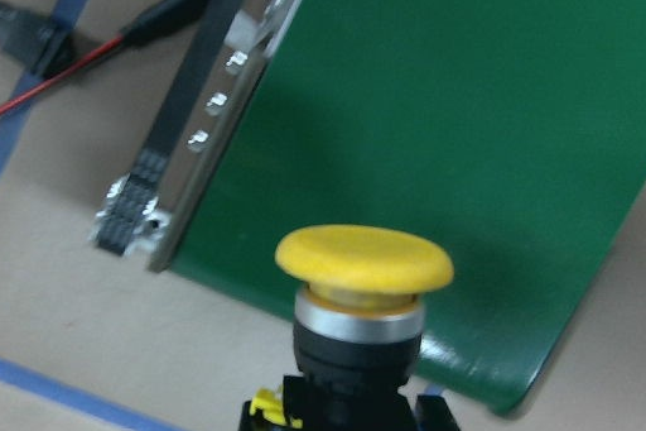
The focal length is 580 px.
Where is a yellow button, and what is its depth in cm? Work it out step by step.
Position in the image: (345, 262)
Endpoints: (277, 260), (452, 271)
Apparent size = sqrt((452 - 277)^2 + (271 - 260)^2) = 175 px
Actual size: about 4.5 cm
Distance = focal length * actual size / apparent size = 580 * 4.5 / 175 = 14.9 cm
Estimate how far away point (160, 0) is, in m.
0.243
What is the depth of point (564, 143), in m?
0.214
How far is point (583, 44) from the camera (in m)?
0.207
